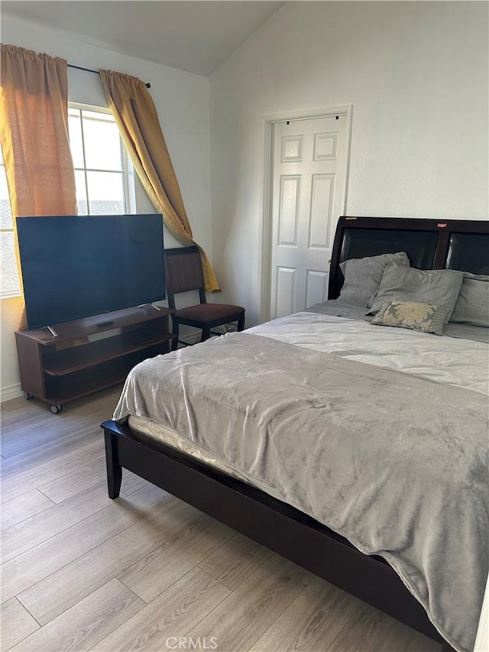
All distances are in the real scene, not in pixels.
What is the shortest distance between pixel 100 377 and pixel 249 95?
281 centimetres

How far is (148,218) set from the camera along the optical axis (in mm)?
3740

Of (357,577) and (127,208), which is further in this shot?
(127,208)

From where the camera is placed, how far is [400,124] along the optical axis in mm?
3414

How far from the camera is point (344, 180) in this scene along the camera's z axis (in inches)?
148

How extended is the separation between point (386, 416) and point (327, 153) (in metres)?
2.89

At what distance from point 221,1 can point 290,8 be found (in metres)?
0.64

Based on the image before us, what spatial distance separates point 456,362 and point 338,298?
1446mm

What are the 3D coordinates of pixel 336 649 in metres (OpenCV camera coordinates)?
(0.31, 1.08, 1.54)

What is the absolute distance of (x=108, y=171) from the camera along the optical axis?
380cm

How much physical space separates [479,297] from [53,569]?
275 cm

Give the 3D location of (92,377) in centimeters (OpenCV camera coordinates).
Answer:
(-117, 39, 354)

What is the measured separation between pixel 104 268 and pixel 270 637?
266 cm

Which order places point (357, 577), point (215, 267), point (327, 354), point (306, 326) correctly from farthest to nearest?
point (215, 267) → point (306, 326) → point (327, 354) → point (357, 577)

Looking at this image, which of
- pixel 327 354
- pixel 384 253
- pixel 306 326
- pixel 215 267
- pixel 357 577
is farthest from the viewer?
pixel 215 267

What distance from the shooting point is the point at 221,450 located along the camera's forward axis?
5.97ft

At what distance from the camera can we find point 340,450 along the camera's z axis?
1513mm

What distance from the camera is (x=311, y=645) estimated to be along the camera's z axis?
1558mm

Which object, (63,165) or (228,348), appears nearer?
(228,348)

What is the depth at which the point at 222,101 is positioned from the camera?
4.36m

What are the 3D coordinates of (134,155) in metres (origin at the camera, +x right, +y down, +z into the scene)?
(-0.90, -1.40, 3.78)

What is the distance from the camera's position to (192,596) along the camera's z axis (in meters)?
1.75

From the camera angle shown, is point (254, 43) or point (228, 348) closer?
point (228, 348)
